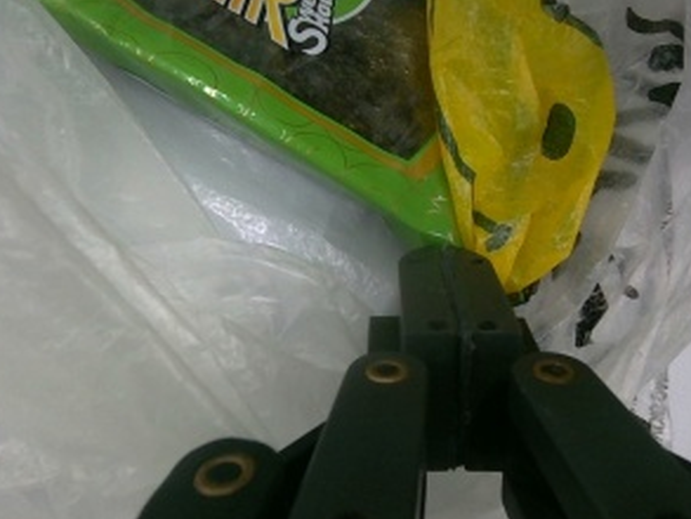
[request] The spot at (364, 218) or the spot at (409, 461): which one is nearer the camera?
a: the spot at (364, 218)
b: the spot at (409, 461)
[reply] b
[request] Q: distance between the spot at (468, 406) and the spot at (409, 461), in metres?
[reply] 0.025 meters
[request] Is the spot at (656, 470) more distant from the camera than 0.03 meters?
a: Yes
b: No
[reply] a
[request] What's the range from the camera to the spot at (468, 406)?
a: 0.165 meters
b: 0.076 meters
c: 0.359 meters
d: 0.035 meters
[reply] b
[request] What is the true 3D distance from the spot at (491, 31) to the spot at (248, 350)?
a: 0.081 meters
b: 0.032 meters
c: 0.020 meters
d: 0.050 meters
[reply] a
